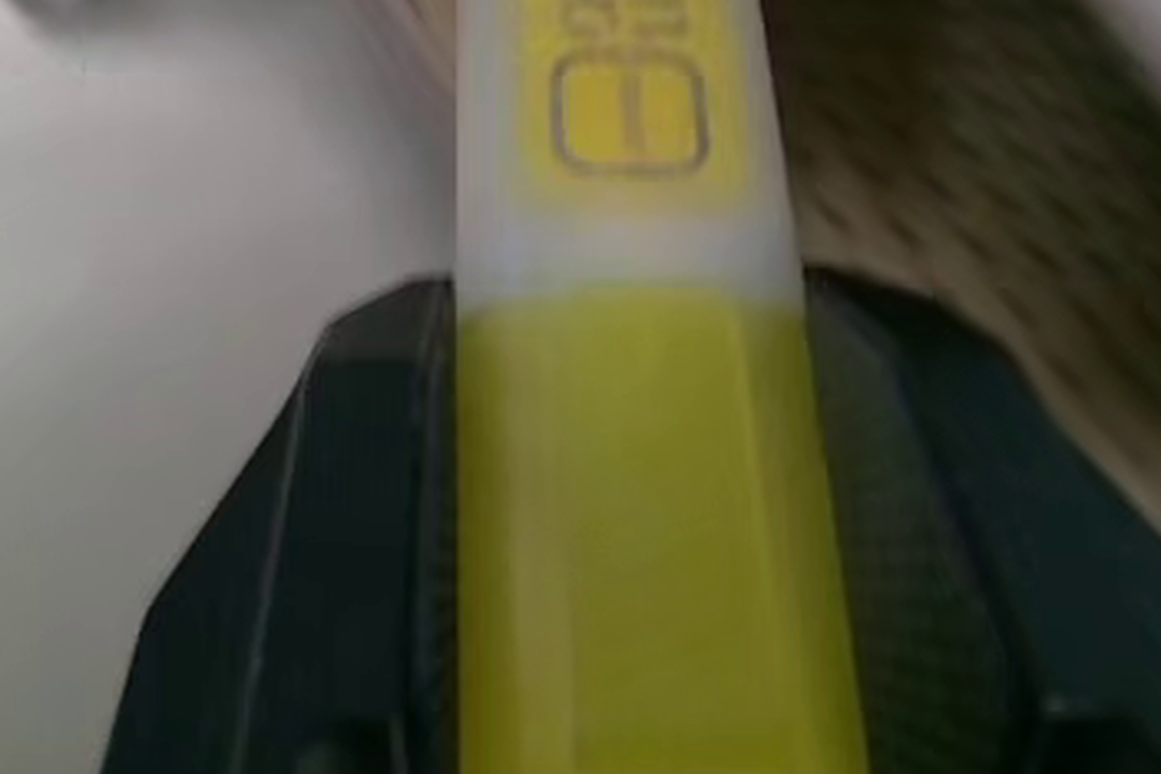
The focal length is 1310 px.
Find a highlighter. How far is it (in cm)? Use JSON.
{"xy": [623, 438], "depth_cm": 8.4}
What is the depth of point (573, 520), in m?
0.081
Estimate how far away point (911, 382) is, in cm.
7.5
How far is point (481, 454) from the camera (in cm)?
8.5
